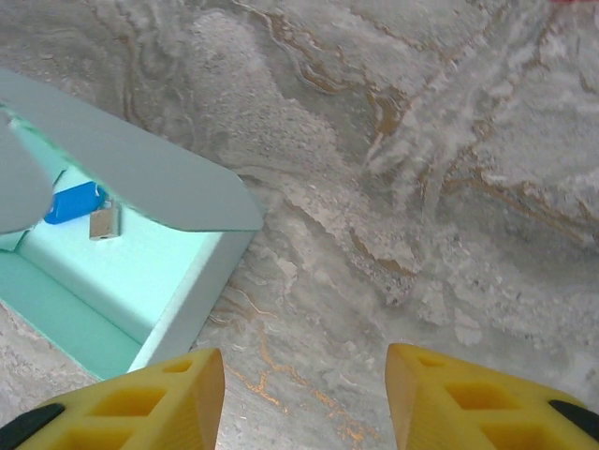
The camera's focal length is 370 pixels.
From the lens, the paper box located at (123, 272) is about 21.7 centimetres away.
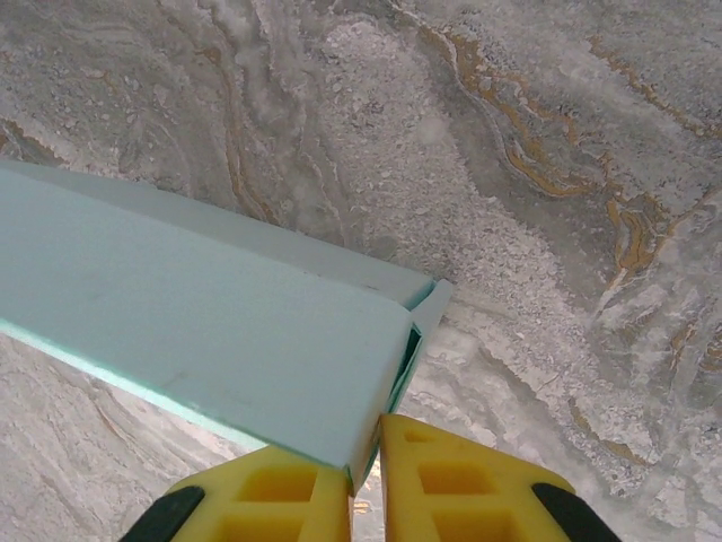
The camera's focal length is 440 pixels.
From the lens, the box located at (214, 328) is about 8.4 centimetres away.
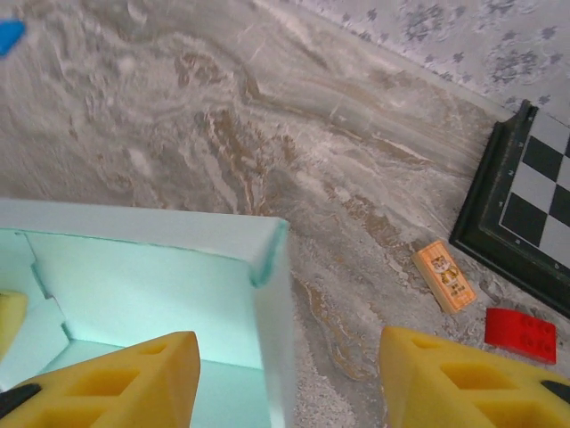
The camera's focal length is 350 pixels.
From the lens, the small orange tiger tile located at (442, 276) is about 30.7 centimetres away.
